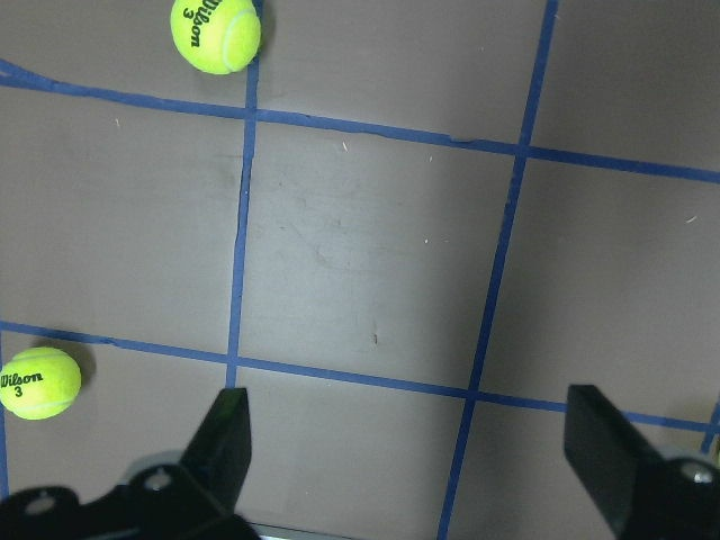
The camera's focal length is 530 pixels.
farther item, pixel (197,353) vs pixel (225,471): pixel (197,353)
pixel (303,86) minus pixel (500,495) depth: -97mm
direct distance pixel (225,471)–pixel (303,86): 392mm
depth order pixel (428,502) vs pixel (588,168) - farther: pixel (428,502)
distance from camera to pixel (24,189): 489mm
